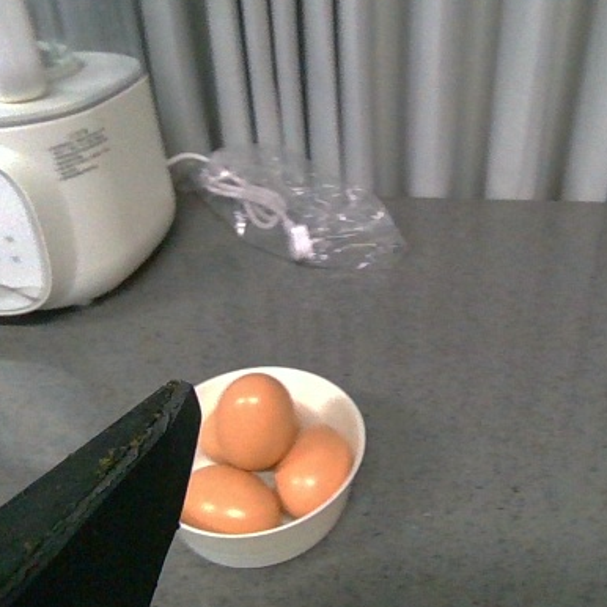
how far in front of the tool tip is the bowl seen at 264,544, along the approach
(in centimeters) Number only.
11.5
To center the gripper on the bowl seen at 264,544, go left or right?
left
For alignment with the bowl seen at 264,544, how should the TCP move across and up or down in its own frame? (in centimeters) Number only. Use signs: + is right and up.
-6.9, -19.9
